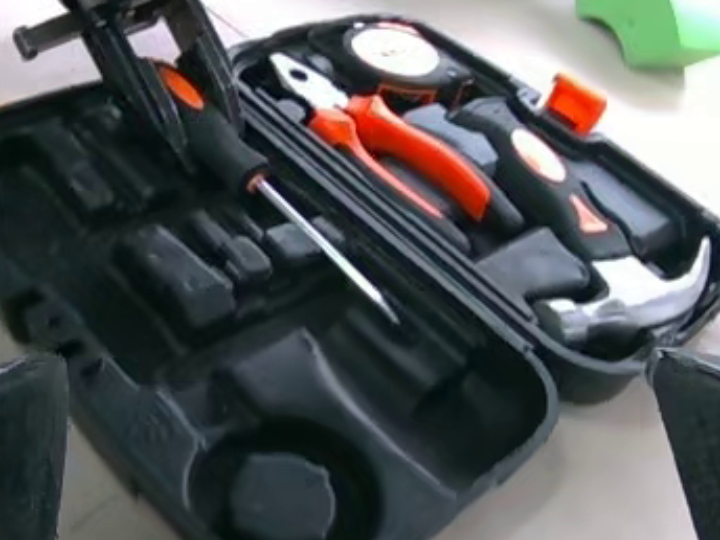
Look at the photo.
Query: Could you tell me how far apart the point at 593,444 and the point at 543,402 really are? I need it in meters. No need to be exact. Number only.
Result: 0.04
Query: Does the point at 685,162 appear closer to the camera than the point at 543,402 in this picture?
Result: No.
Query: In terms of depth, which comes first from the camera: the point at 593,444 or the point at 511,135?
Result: point at 593,444
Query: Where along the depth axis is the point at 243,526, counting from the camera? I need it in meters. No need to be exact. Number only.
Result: 0.23
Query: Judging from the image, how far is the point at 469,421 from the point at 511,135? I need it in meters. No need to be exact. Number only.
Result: 0.15
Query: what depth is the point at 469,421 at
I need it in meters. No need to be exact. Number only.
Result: 0.28
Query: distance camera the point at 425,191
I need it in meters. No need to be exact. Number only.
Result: 0.35
